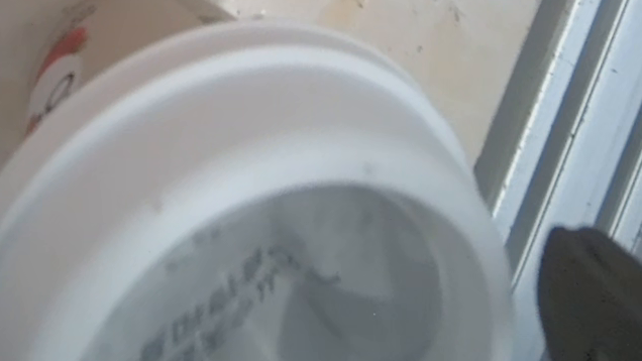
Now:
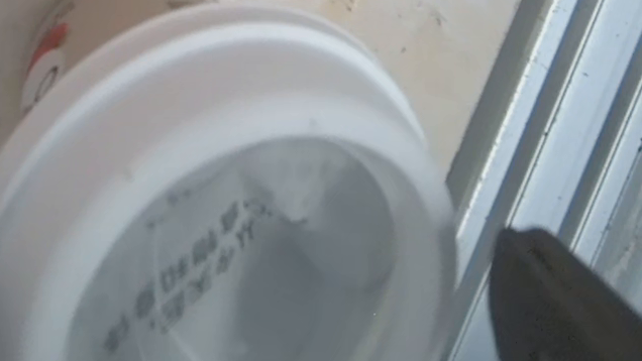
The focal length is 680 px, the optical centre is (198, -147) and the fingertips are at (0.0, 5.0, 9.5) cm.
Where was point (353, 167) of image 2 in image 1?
[399, 220]
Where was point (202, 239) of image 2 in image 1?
[221, 287]
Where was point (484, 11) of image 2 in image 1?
[505, 5]
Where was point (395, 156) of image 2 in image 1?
[448, 210]
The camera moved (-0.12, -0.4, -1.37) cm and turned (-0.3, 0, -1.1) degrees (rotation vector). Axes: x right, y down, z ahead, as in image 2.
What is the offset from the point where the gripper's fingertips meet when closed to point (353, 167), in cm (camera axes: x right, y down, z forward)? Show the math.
Match in image 1: (399, 220)
Lens distortion: small, but non-square pixels can throw off triangulation
Estimated depth ≈ 9.4 cm
Right of the camera ≈ 2.1 cm
Down from the camera ≈ 4.0 cm
Offset = (right, down, depth) − fingertips = (2.1, 4.0, 9.4) − (0.0, 5.0, 9.5) = (2.1, -1.0, -0.1) cm
If I closed now, would that point be between the fingertips? maybe
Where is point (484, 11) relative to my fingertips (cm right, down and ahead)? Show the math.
Match in image 1: (505, 5)
Lens distortion: small
Corrected for the turn = (505, 5) rotated by (0.3, 0, 1.1) degrees = (502, 7)
Disparity in x = 502 − 484 = 18 px
Pixels from centre = 502 − 198 = 304 px
Depth = (focal length × move right − pixels from centre × move ahead) / disparity = (680 × (-0.12) − 304 × (-1.37)) / 18 = (-81.6 − (-416.48)) / 18 = 334.88 / 18 = 18.6 cm
Right of the camera ≈ 7.8 cm
Down from the camera ≈ 4.0 cm
Offset = (right, down, depth) − fingertips = (7.8, 4.0, 18.6) − (0.0, 5.0, 9.5) = (7.8, -1.0, 9.1) cm
If I closed now, would that point be between the fingertips? no
